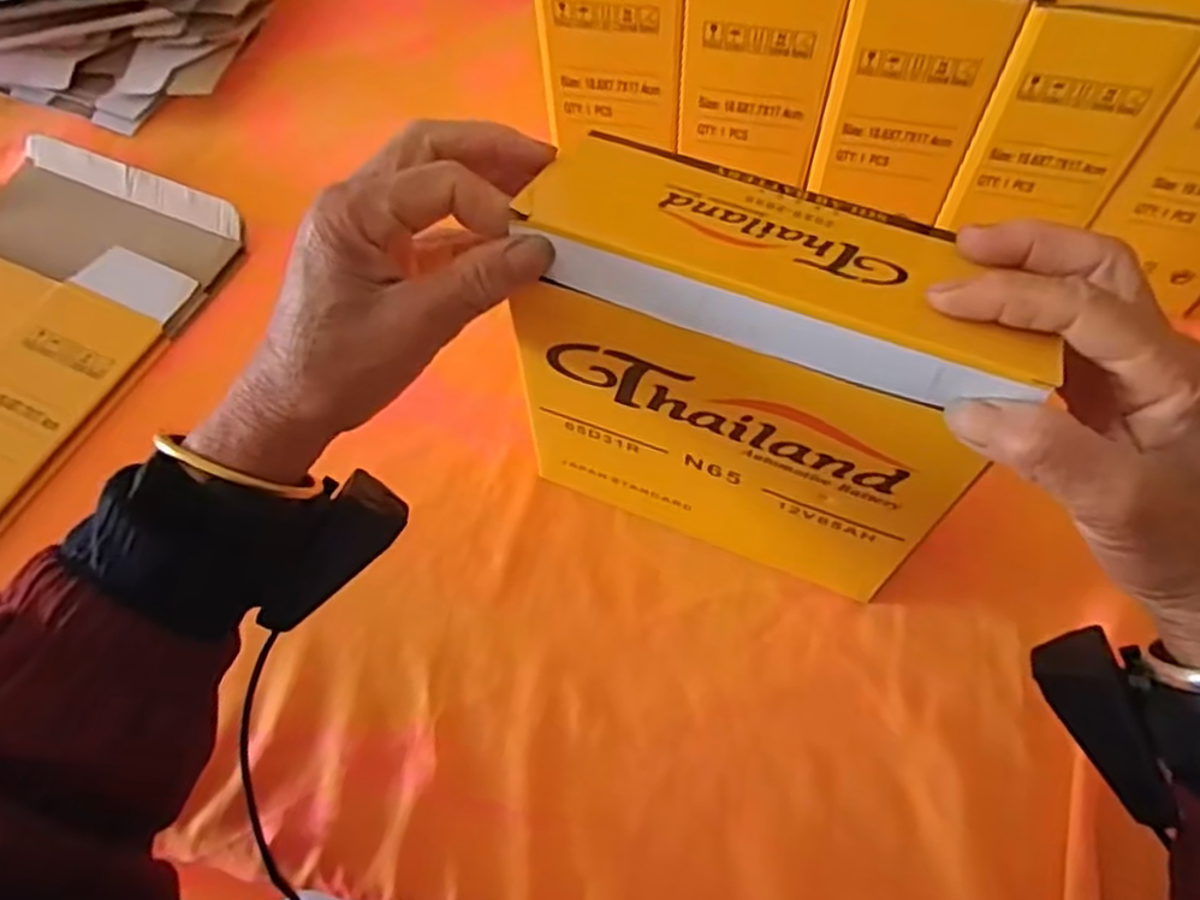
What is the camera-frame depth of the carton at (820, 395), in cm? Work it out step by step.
Edge pixels: (516, 197), (1040, 400)
True size parallel to the image plane ≈ 25.5 cm
Size in pixels = √((1040 - 516)² + (400 - 197)²) = 562 px
Focal length ≈ 800 px
Depth = focal length · true size / size in pixels = 800 · 25.5 / 562 = 36.3 cm
